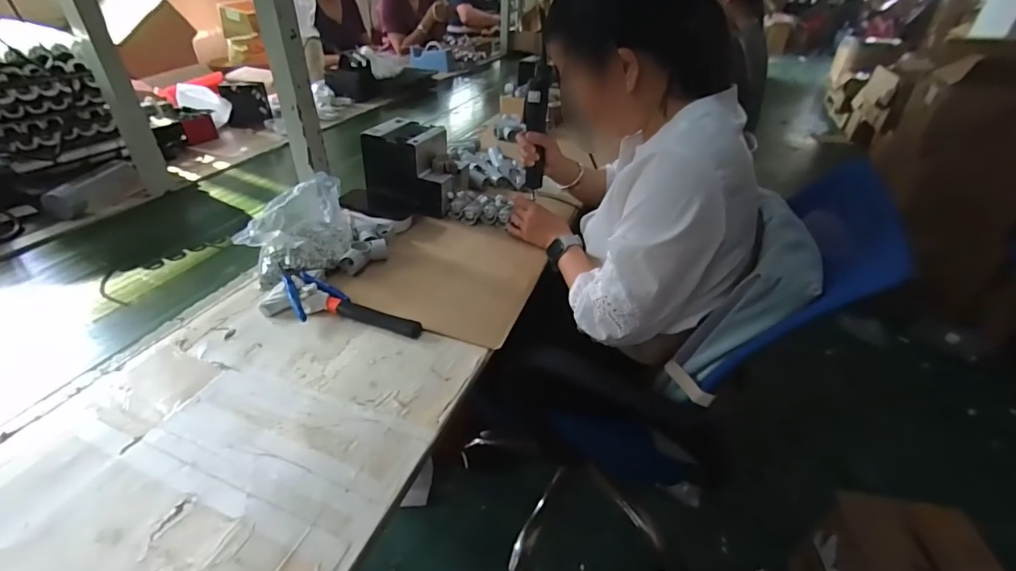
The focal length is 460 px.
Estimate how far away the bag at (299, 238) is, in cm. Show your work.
Edges: (232, 242), (338, 179)
True span across the view ≈ 20.2 cm
Span in pixels = √((338 - 232)² + (242 - 179)²) = 123 px
Depth = focal length · true span / span in pixels = 460 · 20.2 / 123 = 75.5 cm
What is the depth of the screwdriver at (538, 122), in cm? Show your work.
Edges: (543, 44), (533, 200)
True span across the view ≈ 28.3 cm
Span in pixels = √((543 - 533)² + (200 - 44)²) = 156 px
Depth = focal length · true span / span in pixels = 460 · 28.3 / 156 = 83.4 cm
